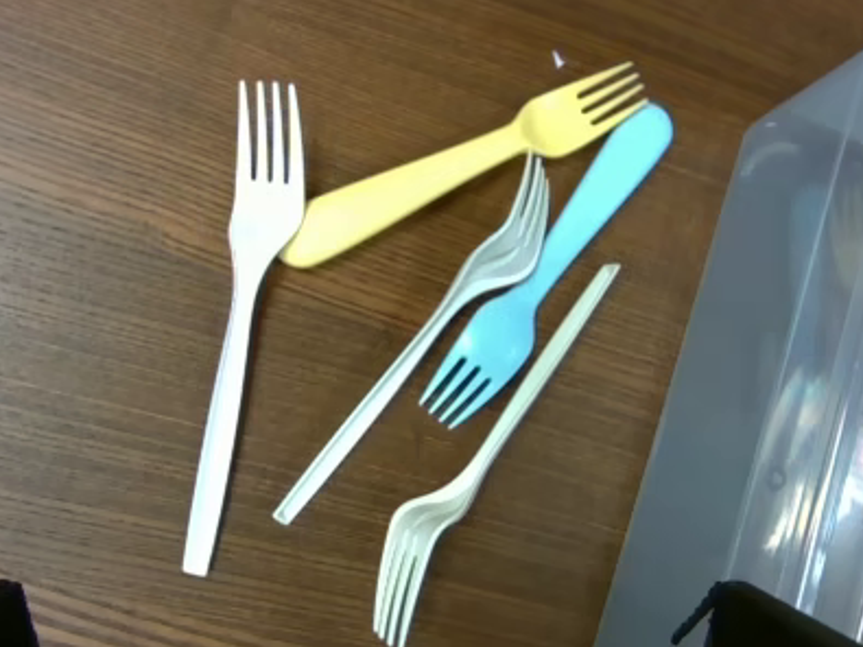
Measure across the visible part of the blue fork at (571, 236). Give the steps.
True size ~ 15.5 cm
Edges: (443, 420), (661, 108)
Size in the image = sqrt((661 - 443)**2 + (420 - 108)**2) = 381 px
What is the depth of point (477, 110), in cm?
27.9
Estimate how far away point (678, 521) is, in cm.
26.9
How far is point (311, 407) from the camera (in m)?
0.255
